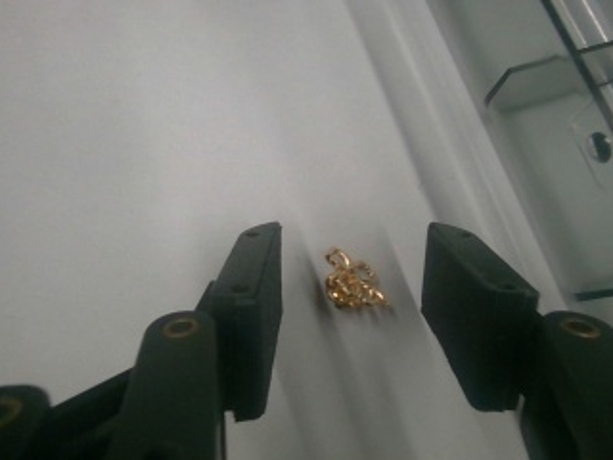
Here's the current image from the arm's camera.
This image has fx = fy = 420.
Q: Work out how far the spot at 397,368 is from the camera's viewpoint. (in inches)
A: 4.3 inches
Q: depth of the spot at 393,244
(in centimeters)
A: 11.8 centimeters
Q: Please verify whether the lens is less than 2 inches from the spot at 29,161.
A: no
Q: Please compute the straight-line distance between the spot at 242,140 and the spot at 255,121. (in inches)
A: 0.3 inches
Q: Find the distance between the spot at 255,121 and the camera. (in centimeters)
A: 12.6 centimeters
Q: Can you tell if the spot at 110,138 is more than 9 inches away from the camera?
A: no
